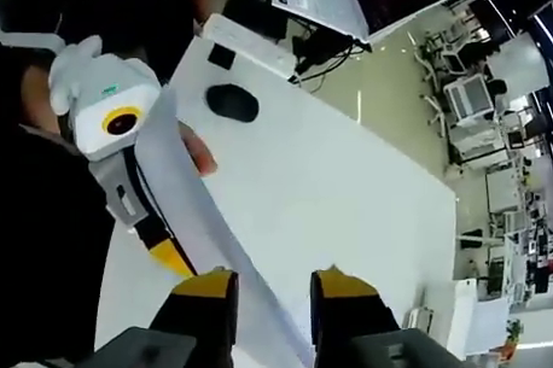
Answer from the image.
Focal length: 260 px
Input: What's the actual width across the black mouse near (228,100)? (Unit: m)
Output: 0.060 meters
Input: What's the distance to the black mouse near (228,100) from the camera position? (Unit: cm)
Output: 44.7 centimeters
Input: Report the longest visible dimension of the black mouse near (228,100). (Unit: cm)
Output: 10.0 centimeters
